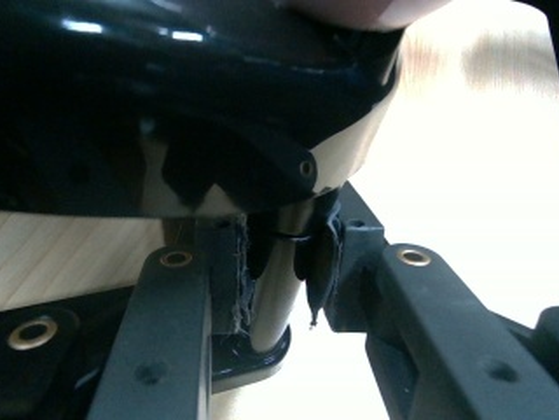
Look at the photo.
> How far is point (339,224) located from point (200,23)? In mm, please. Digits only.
52
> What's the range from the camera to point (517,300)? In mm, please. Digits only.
172
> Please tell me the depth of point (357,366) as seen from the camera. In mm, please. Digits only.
142
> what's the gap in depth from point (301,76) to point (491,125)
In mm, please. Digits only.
205
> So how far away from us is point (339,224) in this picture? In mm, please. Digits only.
83
